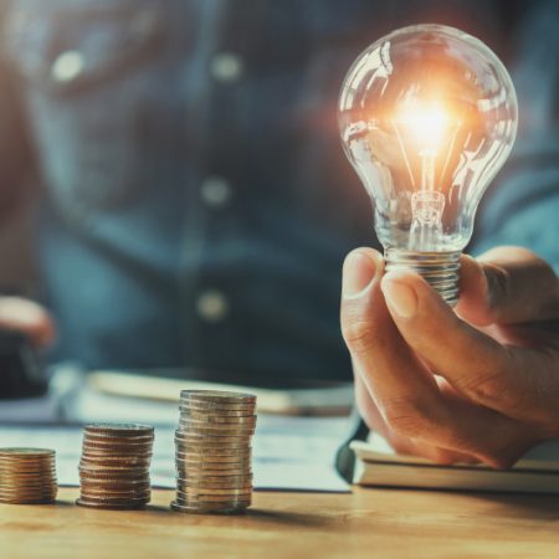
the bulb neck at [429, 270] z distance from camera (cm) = 61.1
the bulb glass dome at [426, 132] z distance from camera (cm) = 63.6
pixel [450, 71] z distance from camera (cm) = 63.0
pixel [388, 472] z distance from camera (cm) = 68.8
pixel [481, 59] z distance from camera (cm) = 63.0
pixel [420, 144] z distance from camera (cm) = 63.4
